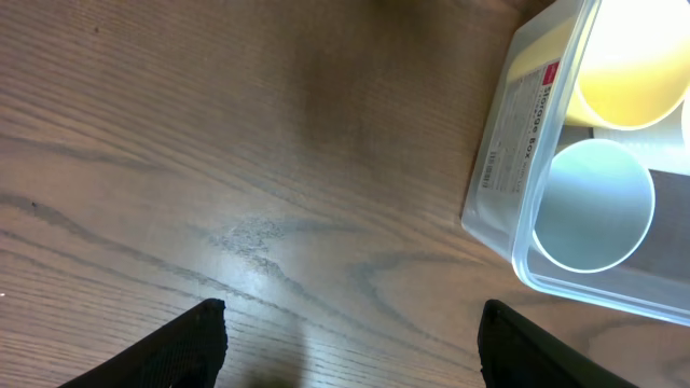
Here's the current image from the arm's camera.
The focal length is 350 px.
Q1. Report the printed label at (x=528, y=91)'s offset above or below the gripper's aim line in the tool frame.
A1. up: 35 mm

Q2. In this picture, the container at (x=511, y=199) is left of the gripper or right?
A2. right

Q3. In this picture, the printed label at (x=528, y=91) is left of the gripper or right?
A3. right

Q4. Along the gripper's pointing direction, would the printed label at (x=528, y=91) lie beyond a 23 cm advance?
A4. no

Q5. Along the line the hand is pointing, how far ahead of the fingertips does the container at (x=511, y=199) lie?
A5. 111 mm

